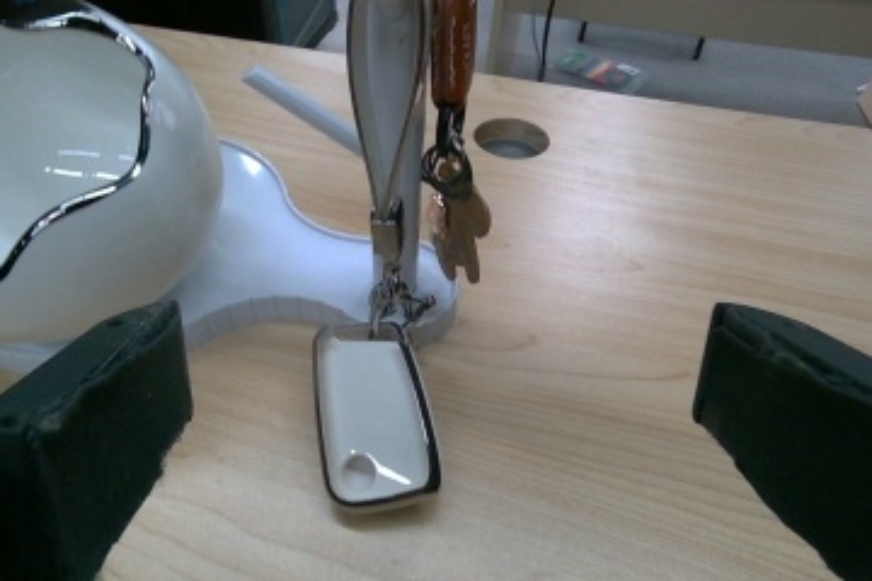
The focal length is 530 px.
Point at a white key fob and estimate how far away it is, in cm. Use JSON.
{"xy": [374, 420], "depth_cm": 19.2}
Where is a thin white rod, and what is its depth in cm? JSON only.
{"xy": [291, 102], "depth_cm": 17.7}
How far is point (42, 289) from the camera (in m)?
0.16
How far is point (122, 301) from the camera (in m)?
0.19
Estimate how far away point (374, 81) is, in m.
0.17
